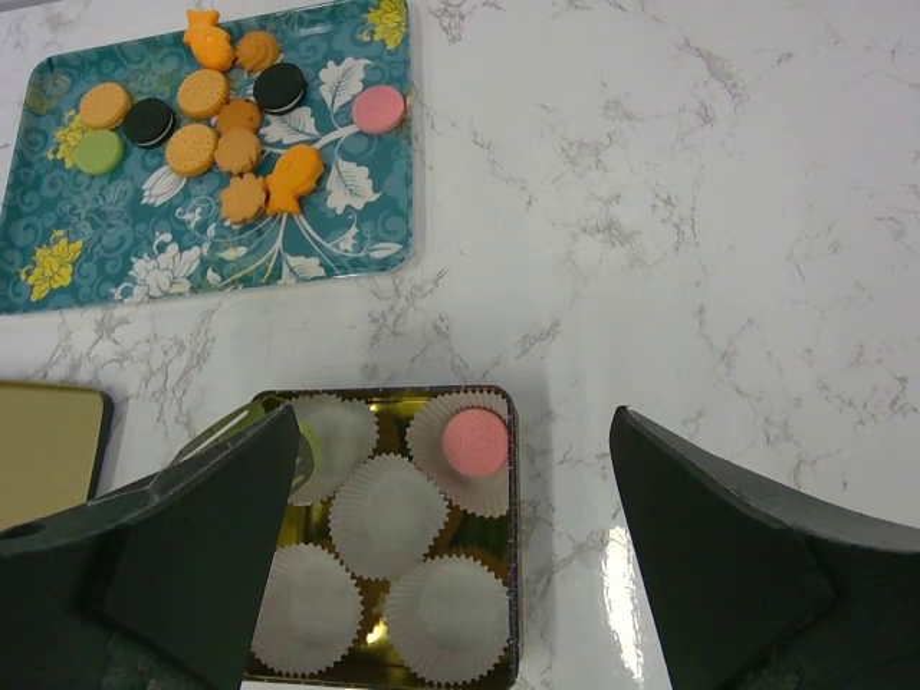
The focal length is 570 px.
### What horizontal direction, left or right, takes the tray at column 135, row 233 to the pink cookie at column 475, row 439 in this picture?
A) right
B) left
A

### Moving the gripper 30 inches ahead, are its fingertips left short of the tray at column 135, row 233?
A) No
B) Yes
A

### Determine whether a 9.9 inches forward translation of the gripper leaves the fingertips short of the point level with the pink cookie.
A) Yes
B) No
B

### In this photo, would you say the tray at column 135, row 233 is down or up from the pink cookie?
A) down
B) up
B

